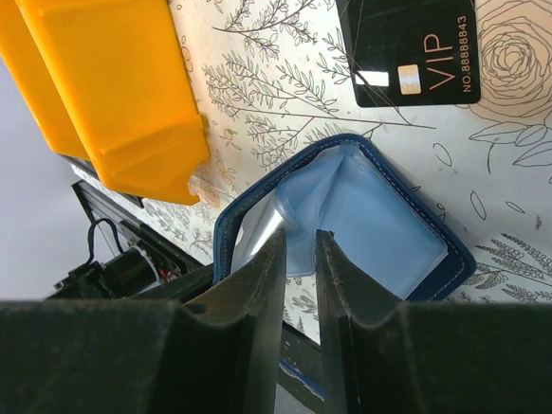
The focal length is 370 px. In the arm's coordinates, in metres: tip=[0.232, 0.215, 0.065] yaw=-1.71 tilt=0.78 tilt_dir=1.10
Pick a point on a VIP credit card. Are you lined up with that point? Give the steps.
VIP credit card: at (408, 18)
Where the gripper would land if it went straight down: (365, 191)
Offset right in the picture ≈ 0.006 m
Offset up in the picture ≈ 0.076 m
Picture right, in the arm's axes = (cos(yaw), sin(yaw)) = (cos(-1.71), sin(-1.71)) = (-0.139, -0.990)
Picture up, in the arm's axes = (-sin(yaw), cos(yaw)) = (0.990, -0.139)
Move = offset right · picture right + offset up · picture up = 0.006 · (-0.139, -0.990) + 0.076 · (0.990, -0.139) = (0.074, -0.017) m
Goal = tip + move = (0.232, 0.215) + (0.074, -0.017) = (0.306, 0.198) m
Length of the move = √(0.074² + (-0.017)²) = 0.076 m
Lined up (within 0.02 m)? 0.076 ≥ 0.02, so no
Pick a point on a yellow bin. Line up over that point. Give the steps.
Yellow bin: at (96, 15)
Where the gripper would land if it went straight down: (365, 191)
Offset right in the picture ≈ -0.149 m
Offset up in the picture ≈ 0.063 m
Picture right, in the arm's axes = (cos(yaw), sin(yaw)) = (cos(-1.71), sin(-1.71)) = (-0.139, -0.990)
Picture up, in the arm's axes = (-sin(yaw), cos(yaw)) = (0.990, -0.139)
Move = offset right · picture right + offset up · picture up = -0.149 · (-0.139, -0.990) + 0.063 · (0.990, -0.139) = (0.083, 0.139) m
Goal = tip + move = (0.232, 0.215) + (0.083, 0.139) = (0.315, 0.354) m
Length of the move = √(0.083² + 0.139²) = 0.162 m
Lined up to begin with (within 0.02 m)? 0.162 ≥ 0.02, so no
